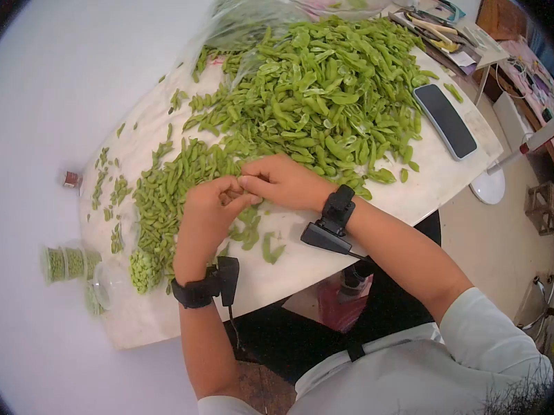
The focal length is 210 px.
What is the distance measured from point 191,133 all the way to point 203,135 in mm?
37

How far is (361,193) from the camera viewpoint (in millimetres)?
316

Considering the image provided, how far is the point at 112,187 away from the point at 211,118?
383 mm

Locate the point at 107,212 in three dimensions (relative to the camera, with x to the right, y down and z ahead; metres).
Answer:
(-0.502, 0.009, 0.486)

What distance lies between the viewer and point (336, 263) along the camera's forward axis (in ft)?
1.052

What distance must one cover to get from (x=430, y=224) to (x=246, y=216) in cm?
42.6

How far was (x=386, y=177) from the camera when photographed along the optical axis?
30.9cm

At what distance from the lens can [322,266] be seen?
325mm

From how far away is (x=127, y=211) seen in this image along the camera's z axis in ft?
1.476

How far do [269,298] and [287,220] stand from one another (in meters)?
0.134

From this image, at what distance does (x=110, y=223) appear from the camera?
1.563 ft

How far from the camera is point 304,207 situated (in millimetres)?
271

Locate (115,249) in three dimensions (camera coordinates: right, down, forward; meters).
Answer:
(-0.440, 0.109, 0.451)

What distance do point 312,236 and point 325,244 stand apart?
22 mm

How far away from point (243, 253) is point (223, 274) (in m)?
0.081

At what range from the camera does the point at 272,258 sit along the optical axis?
1.107ft

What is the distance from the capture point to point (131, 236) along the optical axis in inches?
16.92

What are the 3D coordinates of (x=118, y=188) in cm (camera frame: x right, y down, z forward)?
(-44.9, -6.1, 48.2)
